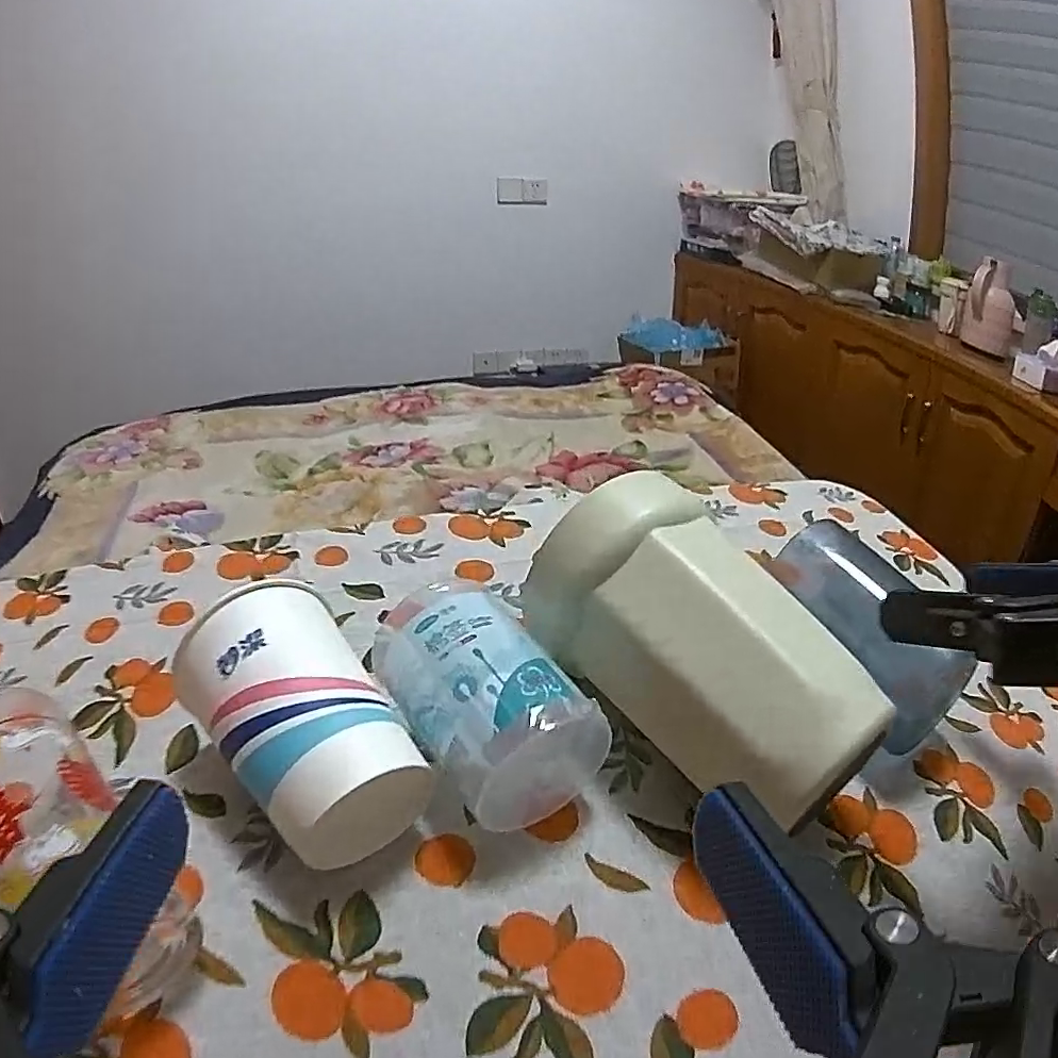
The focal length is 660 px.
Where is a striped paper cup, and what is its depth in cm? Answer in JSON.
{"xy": [267, 673], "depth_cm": 20.7}
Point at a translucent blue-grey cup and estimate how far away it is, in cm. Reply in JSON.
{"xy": [829, 567], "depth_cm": 25.5}
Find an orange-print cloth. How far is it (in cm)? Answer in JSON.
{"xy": [528, 1034], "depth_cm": 16.5}
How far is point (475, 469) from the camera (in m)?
1.08
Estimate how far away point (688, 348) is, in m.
1.80
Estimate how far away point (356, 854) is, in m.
0.21
